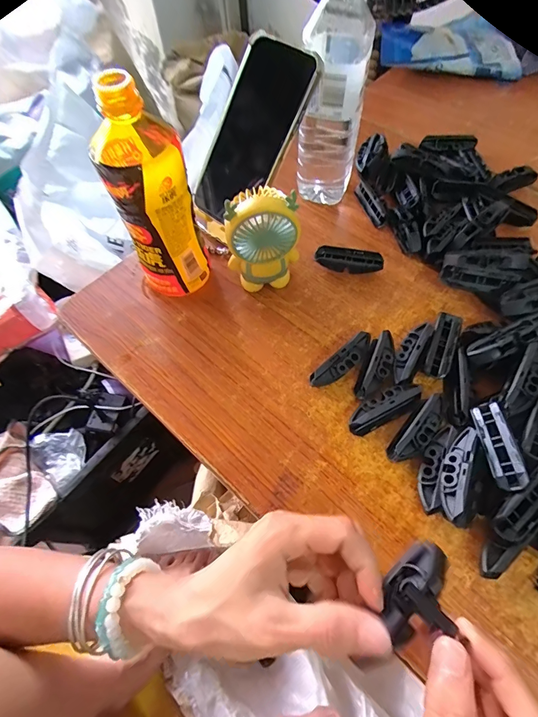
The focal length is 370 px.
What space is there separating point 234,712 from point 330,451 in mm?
318

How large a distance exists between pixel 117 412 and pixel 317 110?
537 millimetres

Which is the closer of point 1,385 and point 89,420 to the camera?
point 89,420

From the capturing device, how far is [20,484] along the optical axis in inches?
23.40

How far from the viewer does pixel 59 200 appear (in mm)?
659

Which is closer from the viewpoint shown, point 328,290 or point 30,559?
point 30,559

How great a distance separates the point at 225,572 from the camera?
0.20 meters

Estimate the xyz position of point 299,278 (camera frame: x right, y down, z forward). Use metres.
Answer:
(0.034, -0.088, 0.409)

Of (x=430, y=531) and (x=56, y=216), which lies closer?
(x=430, y=531)

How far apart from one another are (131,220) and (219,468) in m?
0.23

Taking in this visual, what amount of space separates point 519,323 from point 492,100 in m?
0.46

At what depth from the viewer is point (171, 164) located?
0.29 meters

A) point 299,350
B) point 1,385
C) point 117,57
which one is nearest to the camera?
point 299,350

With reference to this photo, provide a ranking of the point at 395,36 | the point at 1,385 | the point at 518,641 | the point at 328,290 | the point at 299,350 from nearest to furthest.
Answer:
the point at 518,641 < the point at 299,350 < the point at 328,290 < the point at 395,36 < the point at 1,385

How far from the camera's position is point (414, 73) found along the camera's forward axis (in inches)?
23.78

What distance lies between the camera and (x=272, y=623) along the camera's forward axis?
17.6 centimetres

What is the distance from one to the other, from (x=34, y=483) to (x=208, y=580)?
1.757ft

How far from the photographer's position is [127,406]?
0.65m

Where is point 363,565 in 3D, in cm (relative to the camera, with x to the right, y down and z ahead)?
(4.9, 10.8, 19.2)

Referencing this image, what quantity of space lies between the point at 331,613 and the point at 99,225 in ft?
2.12

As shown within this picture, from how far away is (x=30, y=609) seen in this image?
0.23 m

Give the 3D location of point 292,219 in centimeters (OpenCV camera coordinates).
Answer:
(2.0, -12.1, 32.2)

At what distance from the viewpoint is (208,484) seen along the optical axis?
56.3cm
